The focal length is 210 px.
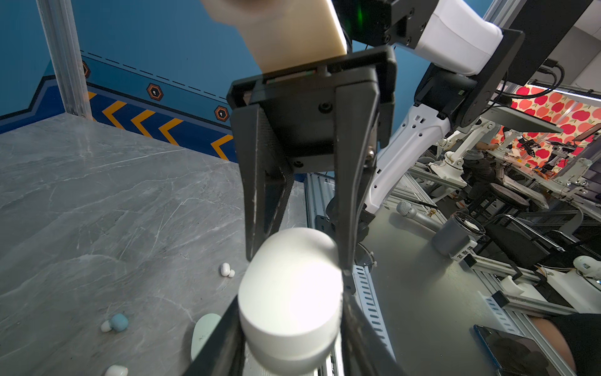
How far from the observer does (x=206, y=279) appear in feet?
1.17

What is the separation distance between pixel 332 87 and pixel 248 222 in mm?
77

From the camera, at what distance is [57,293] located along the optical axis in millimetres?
281

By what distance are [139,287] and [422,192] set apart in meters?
1.05

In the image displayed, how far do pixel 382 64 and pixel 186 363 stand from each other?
0.36m

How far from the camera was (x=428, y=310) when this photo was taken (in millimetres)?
457

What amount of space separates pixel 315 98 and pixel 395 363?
0.11m

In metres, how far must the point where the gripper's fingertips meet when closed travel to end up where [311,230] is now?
0.03

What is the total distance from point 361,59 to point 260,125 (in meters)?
0.06

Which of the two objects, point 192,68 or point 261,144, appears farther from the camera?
point 192,68

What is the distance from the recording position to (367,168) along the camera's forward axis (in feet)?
0.44

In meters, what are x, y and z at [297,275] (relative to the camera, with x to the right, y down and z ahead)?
(0.002, 0.033, 0.081)

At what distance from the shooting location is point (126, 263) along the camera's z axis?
336 millimetres

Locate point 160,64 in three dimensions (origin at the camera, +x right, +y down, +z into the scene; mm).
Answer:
(-370, -312, 586)

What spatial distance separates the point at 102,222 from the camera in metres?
0.38

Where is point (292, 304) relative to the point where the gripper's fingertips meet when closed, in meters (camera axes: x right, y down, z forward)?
(0.001, -0.012, -0.022)

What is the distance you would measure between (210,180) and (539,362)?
82.2 centimetres

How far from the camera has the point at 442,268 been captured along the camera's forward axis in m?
0.58

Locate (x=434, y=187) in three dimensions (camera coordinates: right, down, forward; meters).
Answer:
(0.834, 0.017, 1.234)

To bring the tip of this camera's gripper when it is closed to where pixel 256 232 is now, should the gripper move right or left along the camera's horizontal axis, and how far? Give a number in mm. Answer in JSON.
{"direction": "left", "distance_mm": 18}

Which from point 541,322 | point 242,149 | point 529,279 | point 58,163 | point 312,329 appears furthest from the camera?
point 529,279

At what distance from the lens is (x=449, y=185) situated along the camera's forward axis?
3.727 ft

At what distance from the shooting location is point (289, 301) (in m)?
0.07

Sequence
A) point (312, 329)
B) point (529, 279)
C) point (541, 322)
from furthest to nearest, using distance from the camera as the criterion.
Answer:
point (529, 279) → point (541, 322) → point (312, 329)

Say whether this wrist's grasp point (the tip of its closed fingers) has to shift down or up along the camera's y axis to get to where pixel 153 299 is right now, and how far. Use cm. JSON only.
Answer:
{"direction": "down", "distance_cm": 10.8}

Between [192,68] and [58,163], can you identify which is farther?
[192,68]
